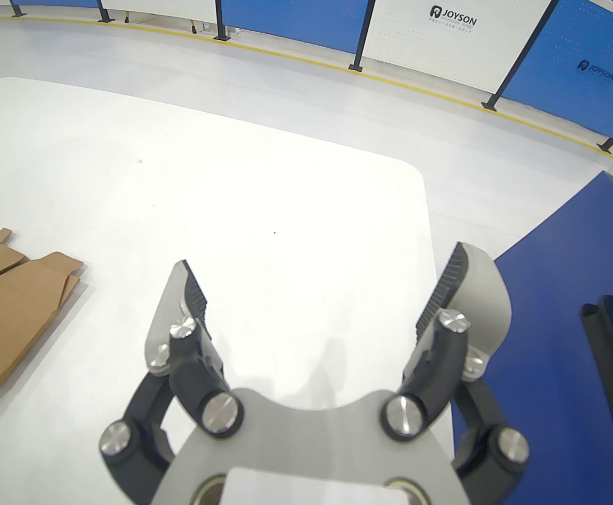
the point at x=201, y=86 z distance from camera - 2.00 metres
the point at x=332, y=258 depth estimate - 0.34 metres
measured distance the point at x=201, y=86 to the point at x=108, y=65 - 0.91 metres
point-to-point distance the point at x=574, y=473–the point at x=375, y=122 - 2.25 metres
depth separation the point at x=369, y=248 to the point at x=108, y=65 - 1.68 metres
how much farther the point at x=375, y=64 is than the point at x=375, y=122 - 0.51 metres
